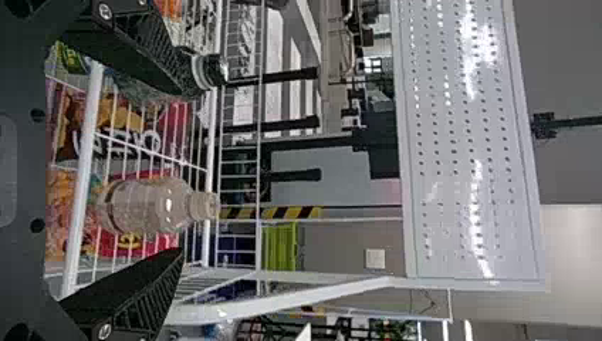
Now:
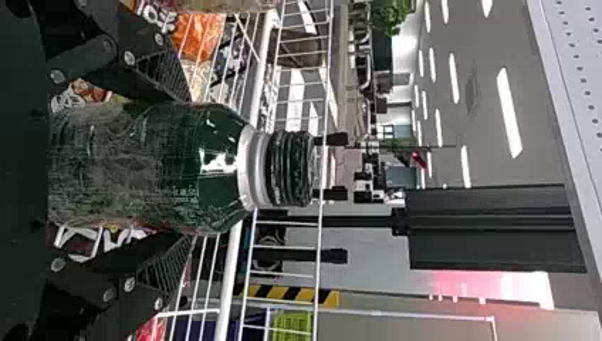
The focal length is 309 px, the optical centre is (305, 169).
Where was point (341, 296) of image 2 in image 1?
[322, 211]
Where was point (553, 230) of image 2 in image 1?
hidden
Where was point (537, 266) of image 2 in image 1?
hidden
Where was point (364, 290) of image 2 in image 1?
[340, 205]
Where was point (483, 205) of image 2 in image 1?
hidden
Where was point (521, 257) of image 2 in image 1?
hidden
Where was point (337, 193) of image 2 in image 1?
[309, 121]
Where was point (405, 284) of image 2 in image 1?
[375, 197]
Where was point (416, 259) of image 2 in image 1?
[374, 169]
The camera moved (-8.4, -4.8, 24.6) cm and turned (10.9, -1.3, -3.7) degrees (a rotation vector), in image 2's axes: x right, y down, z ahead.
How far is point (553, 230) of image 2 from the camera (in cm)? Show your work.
Same point in image 1: hidden, so can't triangulate
Depth: about 119.3 cm
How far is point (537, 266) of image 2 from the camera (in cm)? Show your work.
Same point in image 1: hidden, so can't triangulate
Depth: about 119.0 cm
